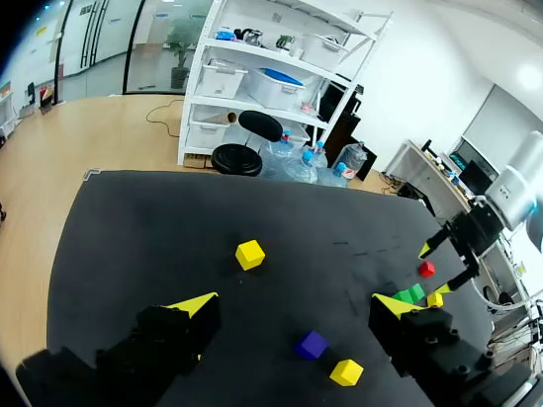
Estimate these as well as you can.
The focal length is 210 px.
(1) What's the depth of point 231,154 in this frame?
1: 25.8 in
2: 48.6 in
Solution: 2
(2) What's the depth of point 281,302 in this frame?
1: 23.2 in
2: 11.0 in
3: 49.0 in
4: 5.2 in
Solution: 2
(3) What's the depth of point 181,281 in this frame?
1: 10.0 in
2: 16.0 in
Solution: 1
